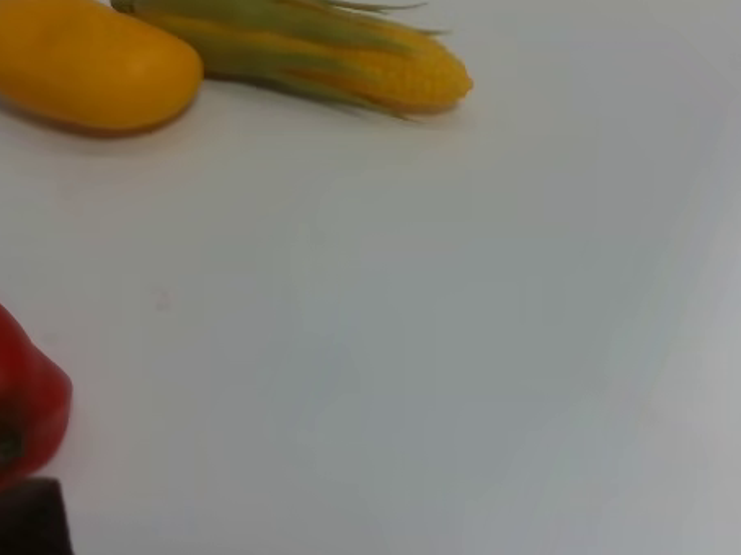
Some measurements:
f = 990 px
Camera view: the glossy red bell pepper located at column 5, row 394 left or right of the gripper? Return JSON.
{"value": "left"}

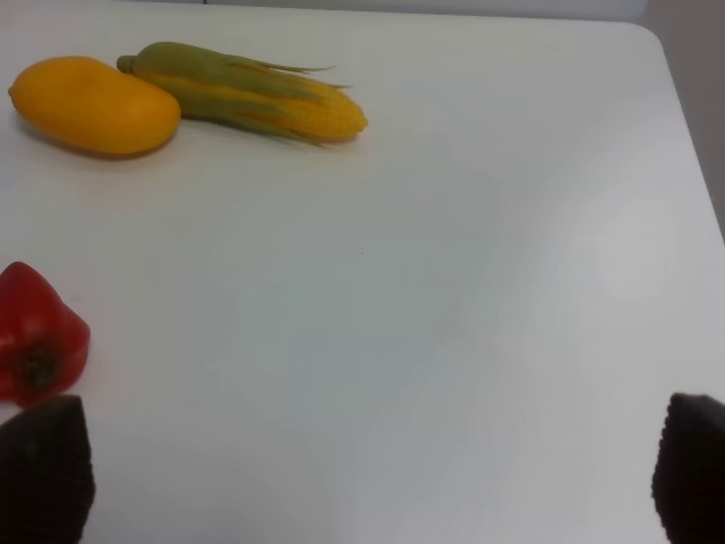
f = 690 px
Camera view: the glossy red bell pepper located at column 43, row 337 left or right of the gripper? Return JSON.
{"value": "left"}

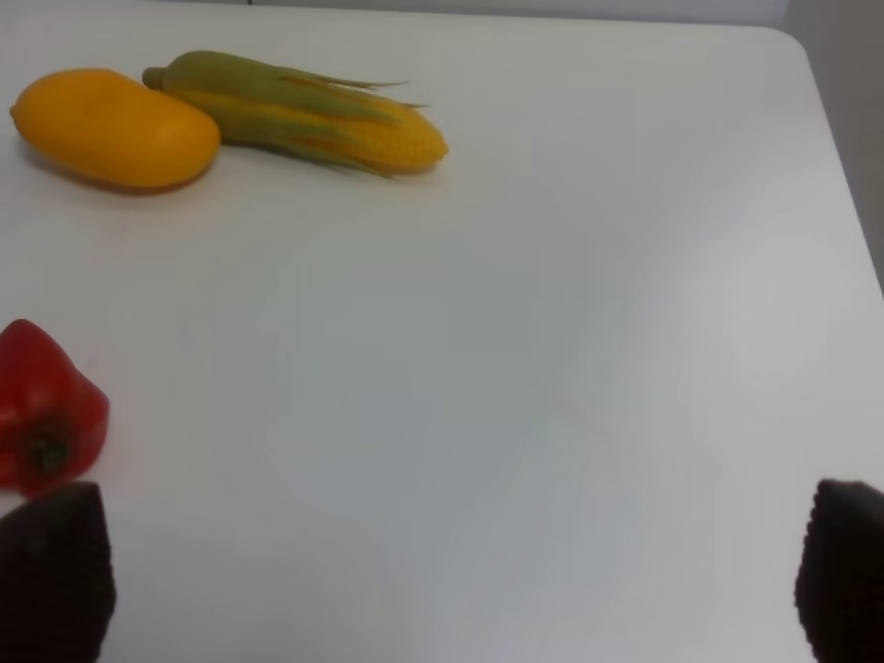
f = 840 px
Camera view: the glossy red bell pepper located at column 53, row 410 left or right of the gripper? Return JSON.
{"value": "left"}

